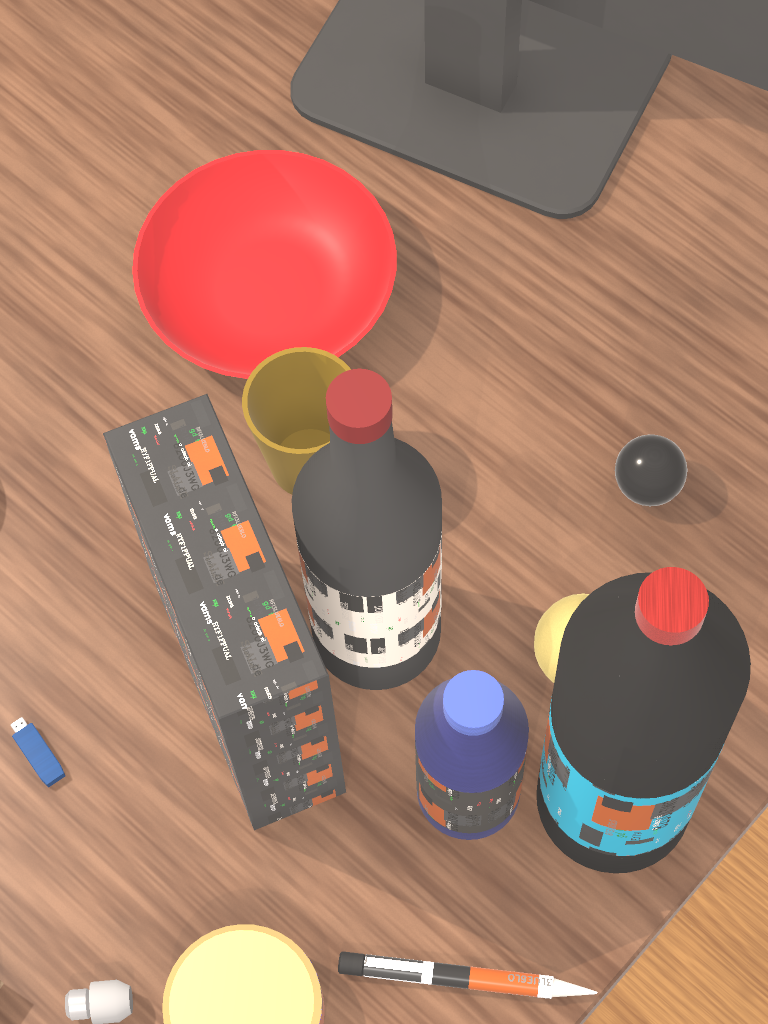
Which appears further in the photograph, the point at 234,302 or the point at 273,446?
the point at 234,302

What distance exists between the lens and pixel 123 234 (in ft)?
4.259

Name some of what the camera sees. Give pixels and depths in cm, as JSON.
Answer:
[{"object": "bowl", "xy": [263, 260], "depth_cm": 128.3}, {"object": "ball", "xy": [651, 470], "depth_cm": 117.8}]

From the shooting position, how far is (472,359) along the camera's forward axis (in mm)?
1256

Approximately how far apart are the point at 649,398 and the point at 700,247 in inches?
4.48

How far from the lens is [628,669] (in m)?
0.887

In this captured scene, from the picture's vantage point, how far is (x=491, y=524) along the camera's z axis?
1.211 metres

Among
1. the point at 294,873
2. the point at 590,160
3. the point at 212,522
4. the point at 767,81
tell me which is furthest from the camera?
the point at 590,160

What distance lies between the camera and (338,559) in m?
0.998

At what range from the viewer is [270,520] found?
3.987 ft

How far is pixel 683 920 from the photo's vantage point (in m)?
2.022

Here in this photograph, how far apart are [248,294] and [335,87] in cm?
16.2

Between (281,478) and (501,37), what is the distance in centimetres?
30.8

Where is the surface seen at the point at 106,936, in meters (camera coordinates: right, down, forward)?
(-0.154, 0.236, 1.117)

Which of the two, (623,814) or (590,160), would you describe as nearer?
(623,814)

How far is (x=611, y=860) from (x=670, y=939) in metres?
0.960

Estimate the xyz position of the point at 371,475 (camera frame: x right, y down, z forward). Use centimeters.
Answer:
(-0.6, -1.7, 95.1)

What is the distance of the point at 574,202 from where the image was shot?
4.226ft
